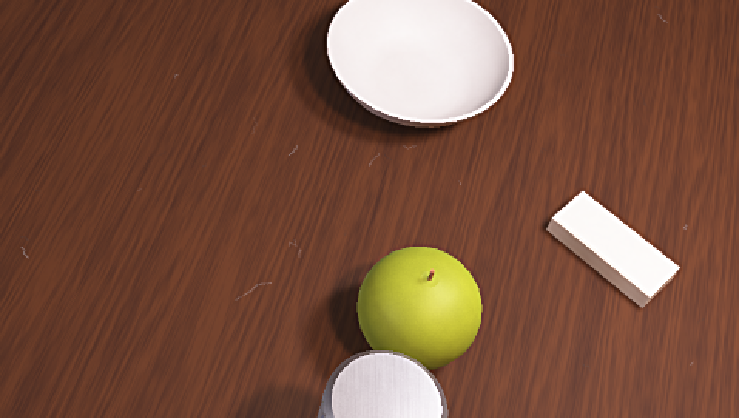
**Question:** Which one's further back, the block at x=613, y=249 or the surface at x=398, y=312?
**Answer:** The block at x=613, y=249

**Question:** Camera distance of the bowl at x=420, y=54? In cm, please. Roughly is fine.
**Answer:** 89 cm

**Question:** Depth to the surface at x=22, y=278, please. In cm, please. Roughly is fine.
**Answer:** 73 cm

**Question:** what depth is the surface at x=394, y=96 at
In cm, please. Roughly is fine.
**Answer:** 86 cm

